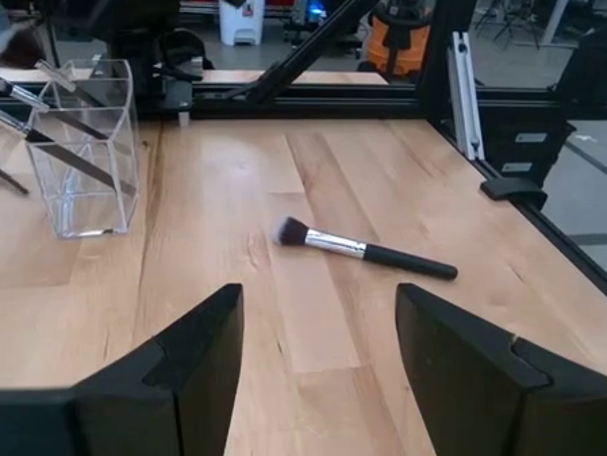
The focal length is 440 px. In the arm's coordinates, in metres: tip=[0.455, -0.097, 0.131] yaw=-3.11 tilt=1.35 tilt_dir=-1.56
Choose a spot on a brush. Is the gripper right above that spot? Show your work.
Brush: pixel (295, 234)
Spot straight below the gripper: below the picture
Error right in the picture ≈ 0.008 m
Error up in the picture ≈ 0.202 m
Picture right, in the arm's axes = (cos(yaw), sin(yaw)) = (cos(-3.11), sin(-3.11)) = (-1.000, -0.032)
Picture up, in the arm's axes = (-sin(yaw), cos(yaw)) = (0.032, -1.000)
Move = error right * picture right + error up * picture up = 0.008 * (-1.000, -0.032) + 0.202 * (0.032, -1.000) = (-0.002, -0.202) m
Target = tip + move = (0.455, -0.097) + (-0.002, -0.202) = (0.453, -0.299) m
Distance to move = sqrt((-0.002)^2 + (-0.202)^2) = 0.202 m
Lined up (within 0.02 m)? 0.202 >= 0.02, so no
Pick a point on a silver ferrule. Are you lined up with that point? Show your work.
Silver ferrule: pixel (327, 241)
Spot straight below the gripper: below the picture
Error right in the picture ≈ 0.033 m
Error up in the picture ≈ 0.197 m
Picture right, in the arm's axes = (cos(yaw), sin(yaw)) = (cos(-3.11), sin(-3.11)) = (-1.000, -0.032)
Picture up, in the arm's axes = (-sin(yaw), cos(yaw)) = (0.032, -1.000)
Move = error right * picture right + error up * picture up = 0.033 * (-1.000, -0.032) + 0.197 * (0.032, -1.000) = (-0.027, -0.198) m
Target = tip + move = (0.455, -0.097) + (-0.027, -0.198) = (0.428, -0.295) m
Distance to move = sqrt((-0.027)^2 + (-0.198)^2) = 0.200 m
Lined up (within 0.02 m)? 0.200 >= 0.02, so no
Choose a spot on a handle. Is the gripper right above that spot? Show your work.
Handle: pixel (379, 255)
Spot straight below the gripper: below the picture
Error right in the picture ≈ 0.071 m
Error up in the picture ≈ 0.185 m
Picture right, in the arm's axes = (cos(yaw), sin(yaw)) = (cos(-3.11), sin(-3.11)) = (-1.000, -0.032)
Picture up, in the arm's axes = (-sin(yaw), cos(yaw)) = (0.032, -1.000)
Move = error right * picture right + error up * picture up = 0.071 * (-1.000, -0.032) + 0.185 * (0.032, -1.000) = (-0.065, -0.187) m
Target = tip + move = (0.455, -0.097) + (-0.065, -0.187) = (0.390, -0.284) m
Distance to move = sqrt((-0.065)^2 + (-0.187)^2) = 0.198 m
Lined up (within 0.02 m)? 0.198 >= 0.02, so no
